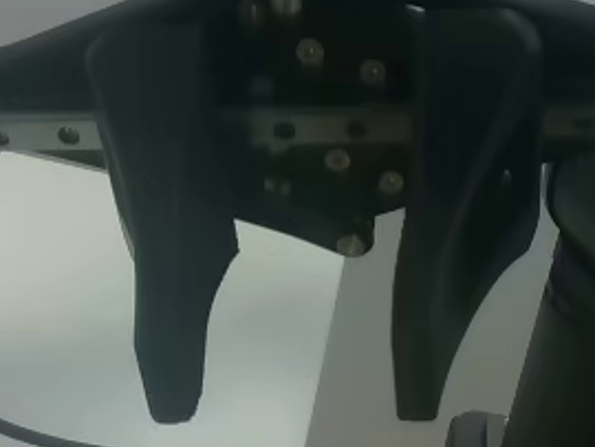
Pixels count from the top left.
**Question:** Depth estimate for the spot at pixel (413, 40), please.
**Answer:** 295 mm

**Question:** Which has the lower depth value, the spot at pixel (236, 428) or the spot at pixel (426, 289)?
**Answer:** the spot at pixel (426, 289)

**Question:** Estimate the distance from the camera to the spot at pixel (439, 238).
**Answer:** 267 mm

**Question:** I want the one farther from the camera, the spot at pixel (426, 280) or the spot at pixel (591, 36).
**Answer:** the spot at pixel (591, 36)

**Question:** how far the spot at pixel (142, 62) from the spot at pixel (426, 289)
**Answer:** 77 mm

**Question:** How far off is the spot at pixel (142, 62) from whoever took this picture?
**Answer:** 283 mm

